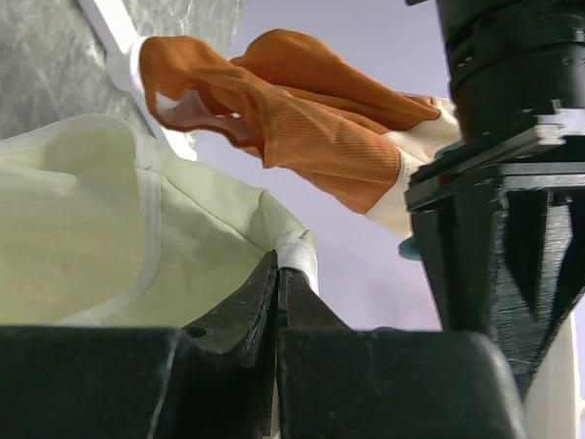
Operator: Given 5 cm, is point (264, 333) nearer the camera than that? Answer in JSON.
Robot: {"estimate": false}
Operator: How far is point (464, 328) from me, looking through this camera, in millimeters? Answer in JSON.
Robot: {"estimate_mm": 146}
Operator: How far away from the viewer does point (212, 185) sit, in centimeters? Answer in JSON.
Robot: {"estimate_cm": 18.1}
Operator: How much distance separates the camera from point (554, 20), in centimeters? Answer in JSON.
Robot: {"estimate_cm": 15.2}
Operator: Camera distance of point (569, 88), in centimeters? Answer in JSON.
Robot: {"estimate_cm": 14.8}
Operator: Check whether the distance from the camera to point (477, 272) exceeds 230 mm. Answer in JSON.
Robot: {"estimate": false}
